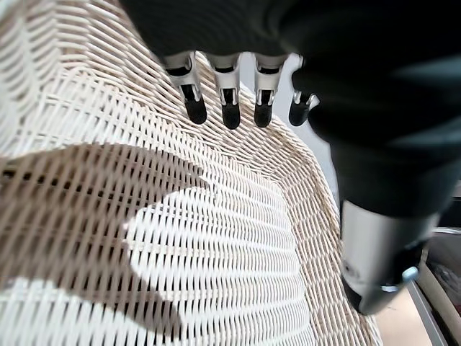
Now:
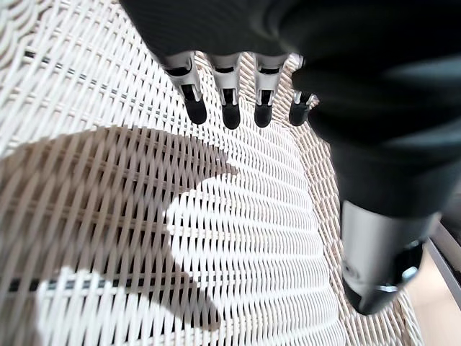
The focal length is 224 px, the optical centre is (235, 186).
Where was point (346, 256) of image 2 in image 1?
on the gripper
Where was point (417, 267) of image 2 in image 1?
on the gripper
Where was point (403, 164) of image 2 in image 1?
on the gripper
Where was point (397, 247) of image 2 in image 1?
on the gripper
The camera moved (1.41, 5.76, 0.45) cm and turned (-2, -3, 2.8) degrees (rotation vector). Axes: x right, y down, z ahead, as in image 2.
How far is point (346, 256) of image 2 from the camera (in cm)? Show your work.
Match in image 1: it moves with the camera, so can't triangulate
Depth by eye ≈ 7.5 cm
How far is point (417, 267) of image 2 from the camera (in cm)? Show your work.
Match in image 1: it moves with the camera, so can't triangulate
Depth by eye ≈ 6.6 cm
